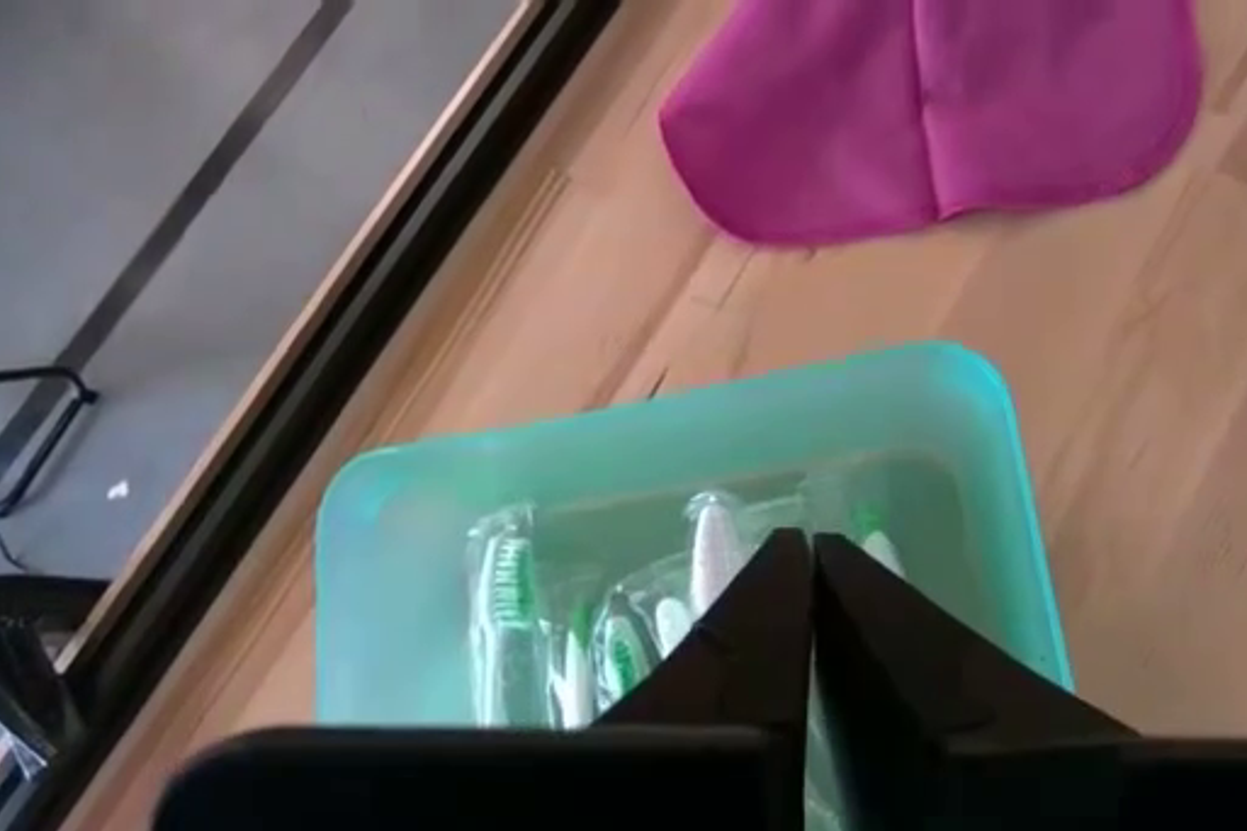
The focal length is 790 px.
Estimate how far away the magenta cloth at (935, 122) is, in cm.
27.3
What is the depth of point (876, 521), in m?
0.251
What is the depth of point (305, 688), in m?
0.276
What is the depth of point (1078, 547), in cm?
23.7
